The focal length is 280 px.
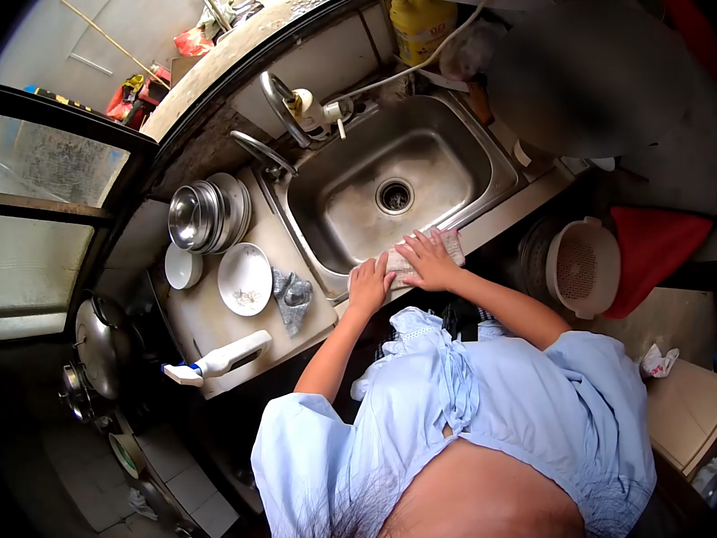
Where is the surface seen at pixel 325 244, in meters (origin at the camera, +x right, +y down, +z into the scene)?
(-0.095, -0.071, 0.789)

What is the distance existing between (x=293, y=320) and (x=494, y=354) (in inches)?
17.07

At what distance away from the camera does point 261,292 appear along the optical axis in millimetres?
623

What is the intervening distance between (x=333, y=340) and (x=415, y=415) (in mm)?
238

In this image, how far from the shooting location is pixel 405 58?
500 mm

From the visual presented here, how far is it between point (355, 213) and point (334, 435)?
0.64m

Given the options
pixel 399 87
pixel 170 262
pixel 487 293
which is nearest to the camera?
pixel 487 293

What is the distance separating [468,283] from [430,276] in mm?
81

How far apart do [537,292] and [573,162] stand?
309 mm

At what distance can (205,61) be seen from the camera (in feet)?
1.54

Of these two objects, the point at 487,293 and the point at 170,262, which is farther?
the point at 170,262

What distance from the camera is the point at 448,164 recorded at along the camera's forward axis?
714 mm

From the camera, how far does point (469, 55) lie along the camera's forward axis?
16.03 inches

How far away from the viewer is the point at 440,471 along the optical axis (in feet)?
0.54

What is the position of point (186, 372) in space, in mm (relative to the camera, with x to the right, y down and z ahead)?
(-307, 183, 395)

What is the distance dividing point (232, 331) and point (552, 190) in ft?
2.81

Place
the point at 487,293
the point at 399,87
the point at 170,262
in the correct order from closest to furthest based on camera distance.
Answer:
the point at 487,293
the point at 399,87
the point at 170,262

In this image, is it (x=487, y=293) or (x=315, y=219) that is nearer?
(x=487, y=293)

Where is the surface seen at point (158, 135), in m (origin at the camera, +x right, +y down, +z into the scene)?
(-0.495, -0.325, 0.484)

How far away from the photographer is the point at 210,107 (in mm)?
439

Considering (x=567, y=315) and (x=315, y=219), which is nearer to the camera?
(x=567, y=315)

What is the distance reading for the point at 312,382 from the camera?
408mm

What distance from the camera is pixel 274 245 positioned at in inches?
24.44
